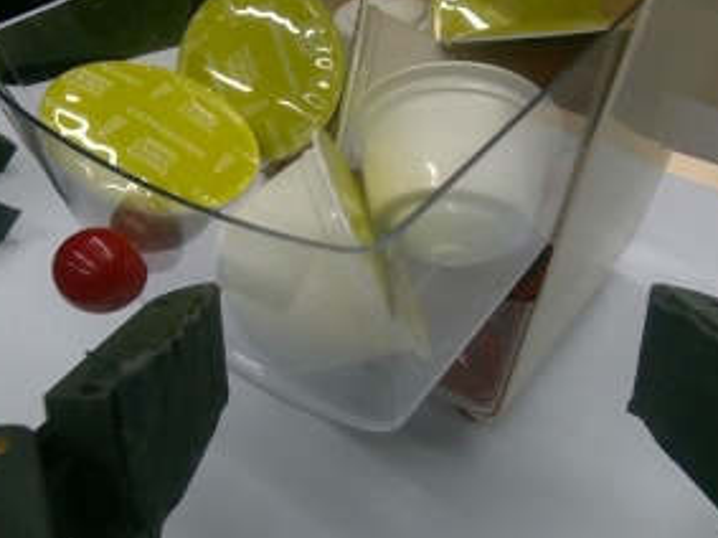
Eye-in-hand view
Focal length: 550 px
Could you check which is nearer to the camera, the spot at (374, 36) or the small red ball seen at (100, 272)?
the small red ball seen at (100, 272)
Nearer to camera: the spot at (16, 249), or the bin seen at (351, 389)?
the bin seen at (351, 389)
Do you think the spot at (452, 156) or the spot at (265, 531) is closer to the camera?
the spot at (452, 156)
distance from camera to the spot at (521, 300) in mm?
approximately 165 mm
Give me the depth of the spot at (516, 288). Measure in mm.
approximately 167 mm
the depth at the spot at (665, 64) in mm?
approximately 150 mm
